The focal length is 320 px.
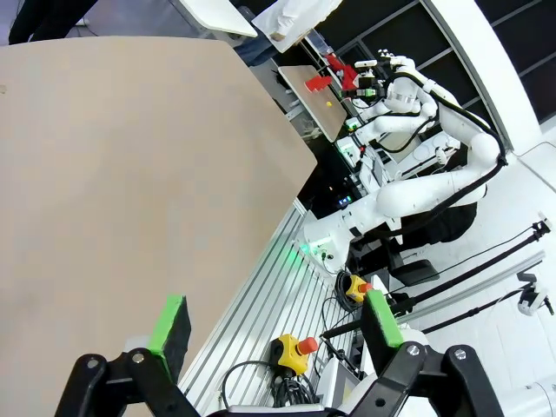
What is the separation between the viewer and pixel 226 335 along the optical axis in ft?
2.07

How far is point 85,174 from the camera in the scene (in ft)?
1.27

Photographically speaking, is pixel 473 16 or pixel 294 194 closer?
pixel 294 194

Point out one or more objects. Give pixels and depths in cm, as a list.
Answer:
- tan table (114, 174): 43.0 cm

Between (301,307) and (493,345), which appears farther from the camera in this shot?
(493,345)

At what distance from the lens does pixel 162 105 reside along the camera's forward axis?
59.7 centimetres

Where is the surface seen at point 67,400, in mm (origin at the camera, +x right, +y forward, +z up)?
(-63, 68, -56)

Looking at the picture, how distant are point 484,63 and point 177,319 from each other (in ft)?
15.22

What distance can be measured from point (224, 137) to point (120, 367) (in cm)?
68.2

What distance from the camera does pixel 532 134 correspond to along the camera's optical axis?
11.377ft

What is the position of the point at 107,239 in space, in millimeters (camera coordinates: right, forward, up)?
(-225, 376, -34)

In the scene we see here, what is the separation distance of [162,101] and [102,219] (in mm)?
326

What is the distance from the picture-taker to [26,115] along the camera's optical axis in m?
0.33

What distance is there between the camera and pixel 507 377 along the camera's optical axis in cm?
175.2

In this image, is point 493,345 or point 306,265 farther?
point 493,345

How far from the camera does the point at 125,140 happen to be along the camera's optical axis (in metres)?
0.48

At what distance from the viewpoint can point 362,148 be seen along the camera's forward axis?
7.158 ft

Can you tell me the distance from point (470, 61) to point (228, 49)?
3.80m
